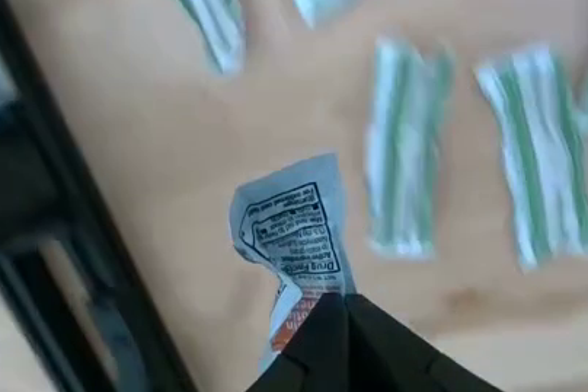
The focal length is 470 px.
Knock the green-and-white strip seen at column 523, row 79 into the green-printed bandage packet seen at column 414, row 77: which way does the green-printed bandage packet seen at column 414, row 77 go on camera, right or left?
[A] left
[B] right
A
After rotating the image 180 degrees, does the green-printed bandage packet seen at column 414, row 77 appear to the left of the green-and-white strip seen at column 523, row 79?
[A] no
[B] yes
A
